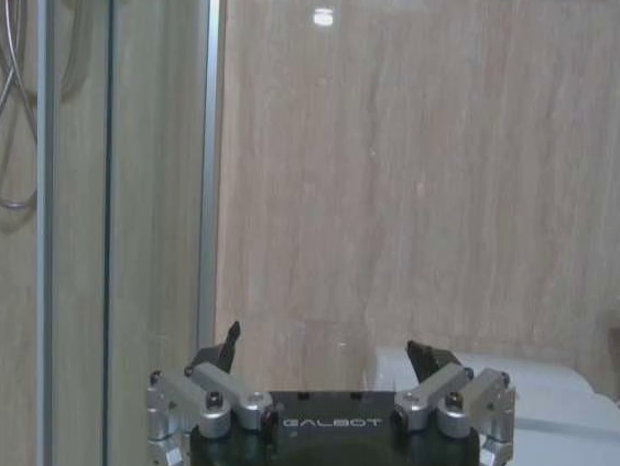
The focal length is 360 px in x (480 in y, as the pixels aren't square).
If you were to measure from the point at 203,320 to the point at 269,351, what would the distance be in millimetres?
162

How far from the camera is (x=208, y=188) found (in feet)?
2.655

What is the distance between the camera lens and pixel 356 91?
833 millimetres

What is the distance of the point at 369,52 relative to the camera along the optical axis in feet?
2.735

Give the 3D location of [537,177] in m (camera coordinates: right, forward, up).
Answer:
(0.522, 0.817, 0.094)

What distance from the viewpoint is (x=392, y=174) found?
82.7 cm

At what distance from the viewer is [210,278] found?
82.4 centimetres

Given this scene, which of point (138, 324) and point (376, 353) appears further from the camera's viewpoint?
point (376, 353)

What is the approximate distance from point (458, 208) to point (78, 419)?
0.768 meters

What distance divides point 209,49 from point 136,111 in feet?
1.079

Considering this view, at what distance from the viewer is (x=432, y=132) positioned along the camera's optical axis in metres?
0.827

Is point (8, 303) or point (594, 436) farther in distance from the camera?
point (8, 303)

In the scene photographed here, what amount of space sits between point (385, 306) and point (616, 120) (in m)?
0.611

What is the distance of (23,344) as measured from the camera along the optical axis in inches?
34.34

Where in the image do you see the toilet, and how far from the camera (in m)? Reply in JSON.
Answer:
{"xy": [526, 410], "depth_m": 0.545}

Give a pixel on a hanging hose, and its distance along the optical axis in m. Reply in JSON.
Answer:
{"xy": [3, 101], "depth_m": 0.836}

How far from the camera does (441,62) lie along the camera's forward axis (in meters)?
0.830

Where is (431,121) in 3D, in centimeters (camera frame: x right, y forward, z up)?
(27.8, 82.8, 19.2)
